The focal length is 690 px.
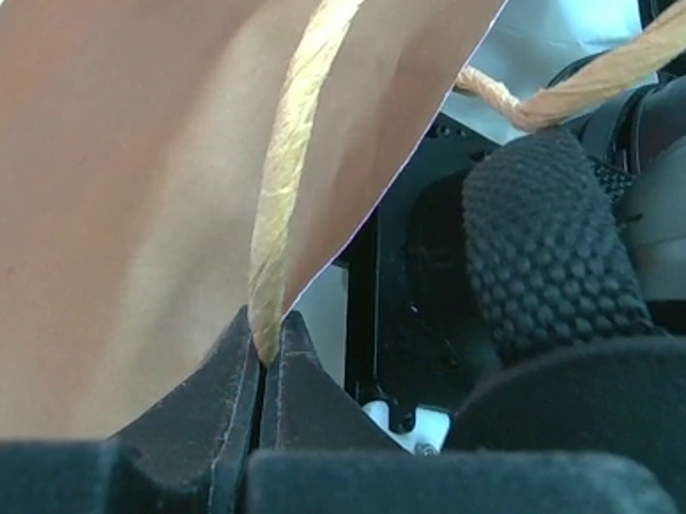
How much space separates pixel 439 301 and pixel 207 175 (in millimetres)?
64

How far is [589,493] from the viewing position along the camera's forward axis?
3.4 cm

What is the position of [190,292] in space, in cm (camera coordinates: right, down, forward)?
(-3.6, 0.8, 16.3)

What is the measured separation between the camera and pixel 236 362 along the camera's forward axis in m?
0.110

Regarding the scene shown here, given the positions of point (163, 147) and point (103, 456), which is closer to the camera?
point (103, 456)

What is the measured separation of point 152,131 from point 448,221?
8.3cm

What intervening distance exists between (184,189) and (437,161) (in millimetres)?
67

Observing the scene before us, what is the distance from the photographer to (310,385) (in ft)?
0.329

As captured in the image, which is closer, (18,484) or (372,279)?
(18,484)

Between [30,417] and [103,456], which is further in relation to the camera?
[30,417]

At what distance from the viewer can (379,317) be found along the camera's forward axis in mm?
163

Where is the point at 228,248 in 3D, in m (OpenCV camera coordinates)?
(-0.027, -0.002, 0.162)

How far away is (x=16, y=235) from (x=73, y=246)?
1.22 inches

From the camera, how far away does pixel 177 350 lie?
0.160 m

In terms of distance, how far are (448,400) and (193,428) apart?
95mm

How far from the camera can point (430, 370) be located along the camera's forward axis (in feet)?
0.547

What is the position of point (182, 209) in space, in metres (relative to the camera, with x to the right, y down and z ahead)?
(-0.040, -0.012, 0.170)

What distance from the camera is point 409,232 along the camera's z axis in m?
0.173

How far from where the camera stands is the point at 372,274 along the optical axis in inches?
6.58

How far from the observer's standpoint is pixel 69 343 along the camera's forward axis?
176mm
